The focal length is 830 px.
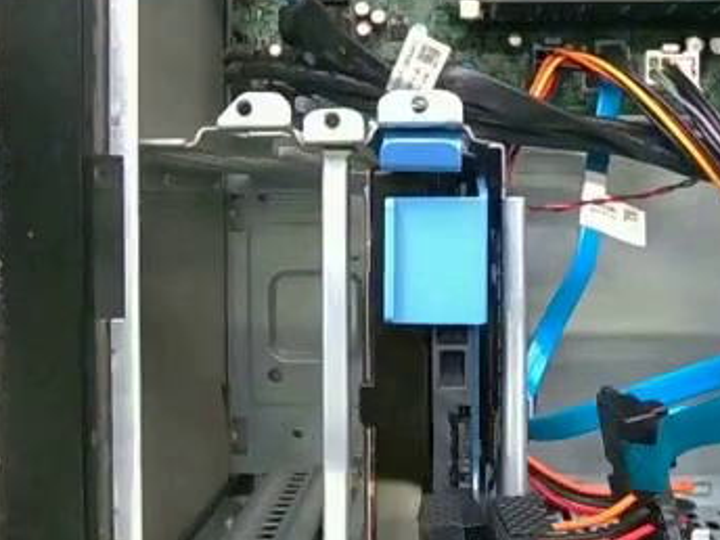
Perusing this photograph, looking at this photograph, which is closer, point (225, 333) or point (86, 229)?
point (86, 229)

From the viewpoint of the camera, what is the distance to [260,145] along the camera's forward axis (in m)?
0.198

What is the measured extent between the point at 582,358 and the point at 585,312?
0.060 feet

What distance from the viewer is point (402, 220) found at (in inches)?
6.72

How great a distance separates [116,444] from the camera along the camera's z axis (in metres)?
0.170

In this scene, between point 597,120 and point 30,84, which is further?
point 597,120

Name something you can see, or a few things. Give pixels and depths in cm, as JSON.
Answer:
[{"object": "disk", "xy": [434, 252], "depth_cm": 17.0}]

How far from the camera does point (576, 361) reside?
1.070 ft

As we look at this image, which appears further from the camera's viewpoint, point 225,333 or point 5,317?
point 225,333

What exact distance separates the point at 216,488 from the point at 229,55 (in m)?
0.154

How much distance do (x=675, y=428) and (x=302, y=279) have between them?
0.574ft

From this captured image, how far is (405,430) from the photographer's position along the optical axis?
17.9 centimetres

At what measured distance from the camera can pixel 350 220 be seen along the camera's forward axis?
17.8 centimetres

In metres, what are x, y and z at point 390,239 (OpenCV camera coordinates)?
(0.006, -0.006, 0.170)

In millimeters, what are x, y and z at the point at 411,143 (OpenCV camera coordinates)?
(10, -25, 164)

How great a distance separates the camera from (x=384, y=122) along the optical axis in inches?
6.66

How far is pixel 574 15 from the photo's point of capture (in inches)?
11.14

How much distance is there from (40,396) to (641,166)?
7.49 inches
